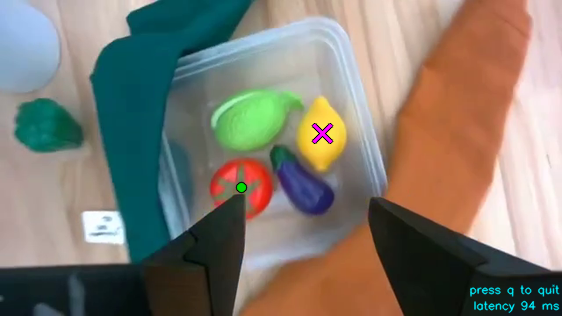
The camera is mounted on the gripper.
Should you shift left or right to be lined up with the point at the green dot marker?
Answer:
left
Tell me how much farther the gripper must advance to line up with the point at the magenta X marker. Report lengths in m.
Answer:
0.13
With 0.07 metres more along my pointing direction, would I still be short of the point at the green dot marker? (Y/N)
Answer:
Y
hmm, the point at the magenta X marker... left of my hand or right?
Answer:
right
